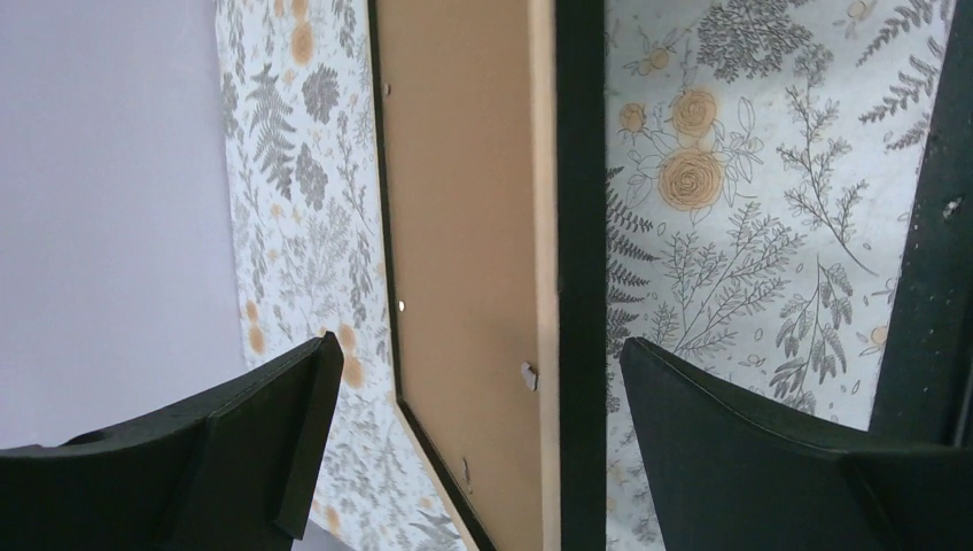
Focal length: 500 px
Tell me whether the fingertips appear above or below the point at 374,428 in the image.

above

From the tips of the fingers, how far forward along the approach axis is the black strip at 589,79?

41 mm

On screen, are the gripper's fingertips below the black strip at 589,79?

yes

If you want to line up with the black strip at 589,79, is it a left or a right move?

right

